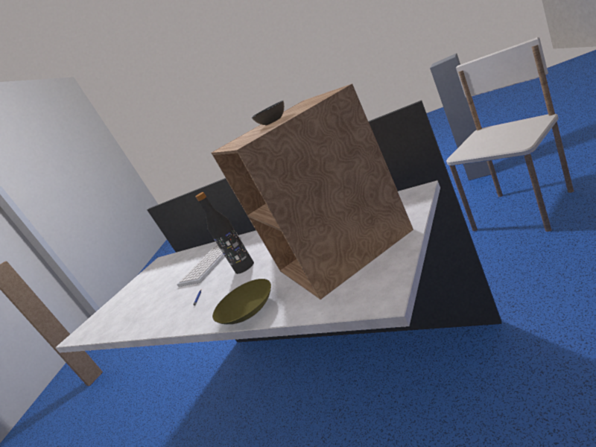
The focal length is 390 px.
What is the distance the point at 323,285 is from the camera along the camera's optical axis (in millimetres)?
958

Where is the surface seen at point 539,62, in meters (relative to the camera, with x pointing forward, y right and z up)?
(1.893, 1.175, 0.783)

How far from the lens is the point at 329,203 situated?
93.1 cm

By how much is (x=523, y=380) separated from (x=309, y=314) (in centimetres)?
91.0

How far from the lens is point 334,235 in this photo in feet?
3.118

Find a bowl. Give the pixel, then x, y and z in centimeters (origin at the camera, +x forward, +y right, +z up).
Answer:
(242, 302), at (113.3, -16.2, -22.9)

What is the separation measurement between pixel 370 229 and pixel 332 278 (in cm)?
15.8

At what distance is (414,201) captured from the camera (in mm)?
1196

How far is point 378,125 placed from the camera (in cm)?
135.7

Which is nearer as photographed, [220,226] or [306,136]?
[306,136]

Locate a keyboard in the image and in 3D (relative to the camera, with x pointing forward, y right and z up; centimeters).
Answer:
(203, 267), at (152.7, -37.3, -17.4)

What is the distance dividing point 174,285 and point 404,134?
104.4 centimetres

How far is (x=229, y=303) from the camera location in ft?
3.712

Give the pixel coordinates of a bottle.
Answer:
(226, 237)

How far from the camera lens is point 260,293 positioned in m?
1.121

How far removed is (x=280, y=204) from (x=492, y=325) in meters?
1.200

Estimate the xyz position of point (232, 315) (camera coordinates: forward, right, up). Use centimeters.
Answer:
(109.4, -18.6, -25.9)

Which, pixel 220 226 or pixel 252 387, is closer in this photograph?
pixel 220 226

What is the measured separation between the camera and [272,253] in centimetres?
118.0

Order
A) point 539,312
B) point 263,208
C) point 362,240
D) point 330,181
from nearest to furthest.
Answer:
point 330,181
point 362,240
point 263,208
point 539,312
